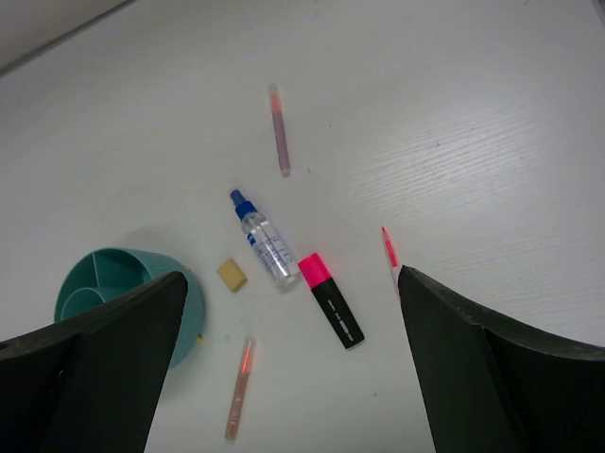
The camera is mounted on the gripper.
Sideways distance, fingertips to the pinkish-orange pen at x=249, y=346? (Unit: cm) 5.8 left
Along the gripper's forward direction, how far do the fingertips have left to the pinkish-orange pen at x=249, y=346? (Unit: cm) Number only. 9.1
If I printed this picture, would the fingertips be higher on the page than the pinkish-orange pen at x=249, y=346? yes
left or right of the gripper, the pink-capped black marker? right
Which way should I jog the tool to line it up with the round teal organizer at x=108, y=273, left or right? left
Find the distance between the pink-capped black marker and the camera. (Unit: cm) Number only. 39.8
